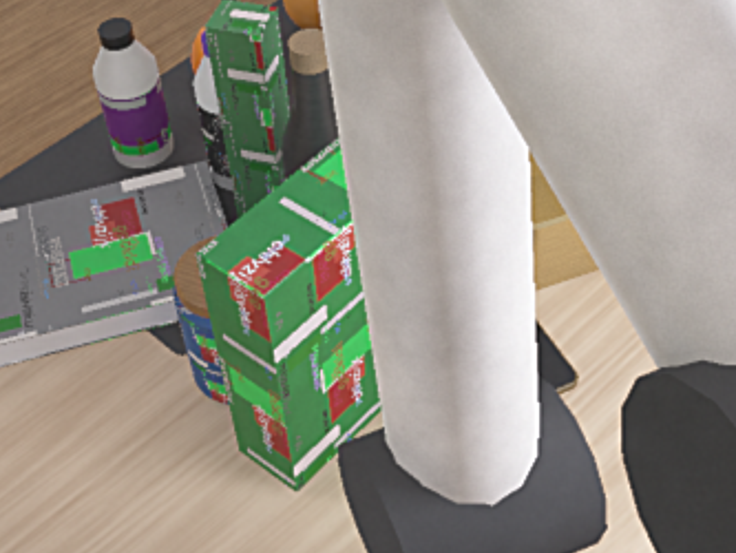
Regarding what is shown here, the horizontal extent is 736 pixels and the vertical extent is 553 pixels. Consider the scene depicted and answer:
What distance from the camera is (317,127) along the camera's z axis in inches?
36.35

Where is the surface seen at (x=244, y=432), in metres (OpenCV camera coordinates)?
(-0.091, 0.115, 0.902)

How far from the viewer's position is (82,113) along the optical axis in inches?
95.53

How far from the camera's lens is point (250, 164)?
1041 mm

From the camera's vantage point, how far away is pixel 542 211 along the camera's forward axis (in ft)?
3.57

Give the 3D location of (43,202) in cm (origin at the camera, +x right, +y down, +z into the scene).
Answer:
(-29.0, -6.6, 109.3)

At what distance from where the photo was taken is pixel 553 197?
1.10 metres

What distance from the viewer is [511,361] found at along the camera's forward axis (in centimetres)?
57.2

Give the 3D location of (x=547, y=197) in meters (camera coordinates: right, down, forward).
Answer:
(0.155, -0.067, 1.098)

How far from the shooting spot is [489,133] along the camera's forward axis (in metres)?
0.49

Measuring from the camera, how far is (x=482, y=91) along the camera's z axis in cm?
48.2

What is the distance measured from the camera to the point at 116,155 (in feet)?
3.82
